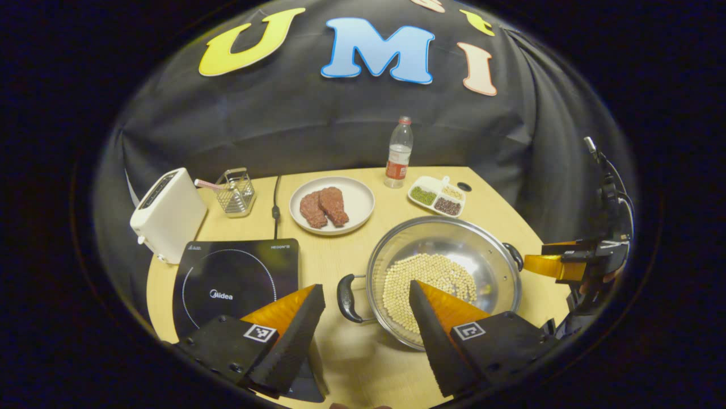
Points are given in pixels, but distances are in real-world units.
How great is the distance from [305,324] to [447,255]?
1.028 ft

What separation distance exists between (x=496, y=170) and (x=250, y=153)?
3.401ft

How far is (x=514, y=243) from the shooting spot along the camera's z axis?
35.1cm

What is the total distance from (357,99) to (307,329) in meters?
0.55

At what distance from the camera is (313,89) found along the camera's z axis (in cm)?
38.8

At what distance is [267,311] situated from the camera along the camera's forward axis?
9.2 cm

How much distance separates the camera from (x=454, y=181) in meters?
0.57

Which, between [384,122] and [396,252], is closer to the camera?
[396,252]

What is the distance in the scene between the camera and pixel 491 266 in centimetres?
26.8

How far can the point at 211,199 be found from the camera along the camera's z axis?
470mm

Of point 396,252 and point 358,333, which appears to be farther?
point 396,252

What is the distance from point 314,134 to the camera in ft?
1.60

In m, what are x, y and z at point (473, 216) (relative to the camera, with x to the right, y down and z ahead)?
(0.300, 0.027, 0.438)

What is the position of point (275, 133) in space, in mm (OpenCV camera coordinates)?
(-248, -240, 451)

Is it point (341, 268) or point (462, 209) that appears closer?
point (341, 268)

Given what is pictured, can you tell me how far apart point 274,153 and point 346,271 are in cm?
43.8

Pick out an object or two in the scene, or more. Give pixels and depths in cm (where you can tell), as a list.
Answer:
- black induction cooktop (235, 281): 22.8 cm
- wire basket (235, 192)
- white toaster (167, 213)
- cable (275, 207)
- water bottle (398, 151)
- steel pot (493, 255): 27.3 cm

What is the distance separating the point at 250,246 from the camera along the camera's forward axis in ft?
0.95
